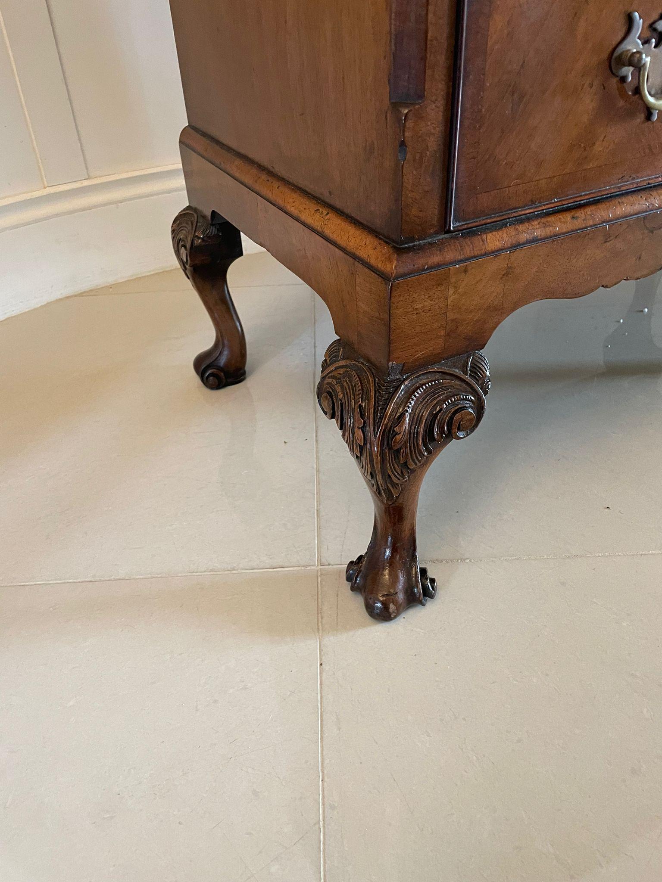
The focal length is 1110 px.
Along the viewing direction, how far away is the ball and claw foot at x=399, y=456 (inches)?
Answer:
30.7 inches or so.
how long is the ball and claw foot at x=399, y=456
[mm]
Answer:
It measures roughly 180 millimetres.
